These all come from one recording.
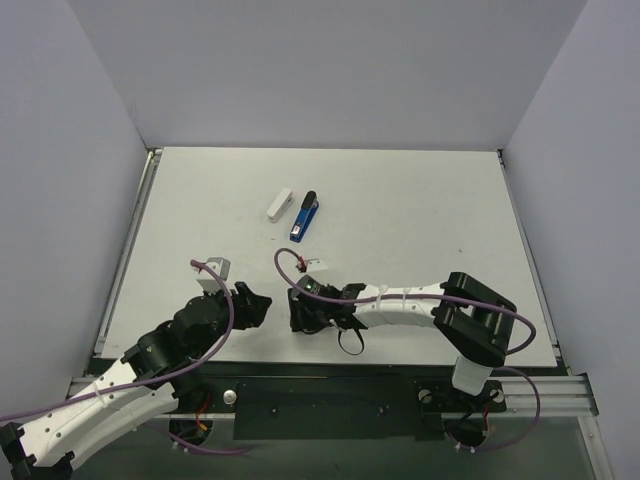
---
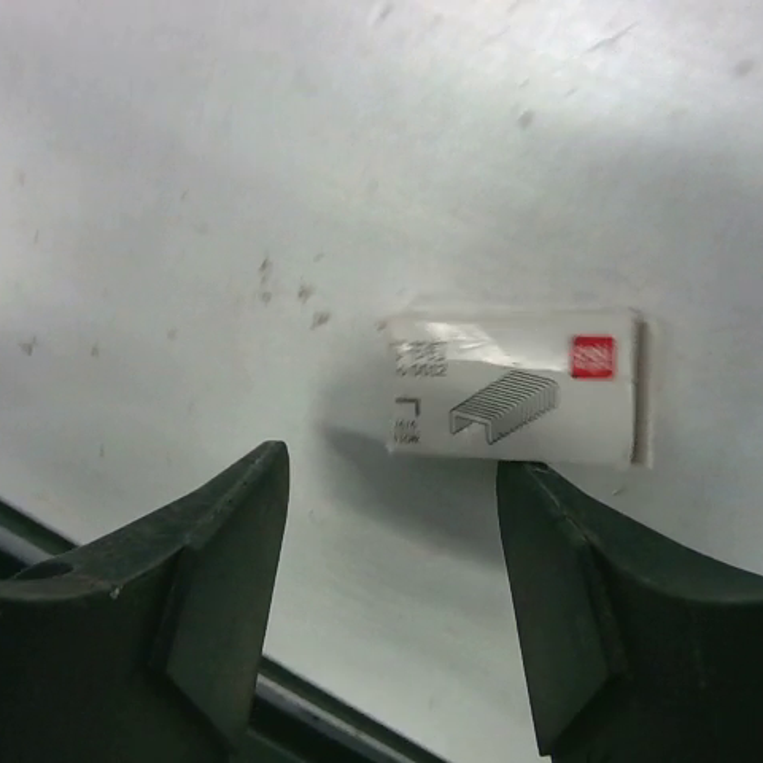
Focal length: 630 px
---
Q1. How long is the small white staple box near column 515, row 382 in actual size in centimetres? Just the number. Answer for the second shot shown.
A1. 5.0

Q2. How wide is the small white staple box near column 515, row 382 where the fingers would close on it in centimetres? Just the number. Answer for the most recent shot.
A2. 3.2

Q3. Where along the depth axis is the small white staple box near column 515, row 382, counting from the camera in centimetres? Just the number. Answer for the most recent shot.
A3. 12.7

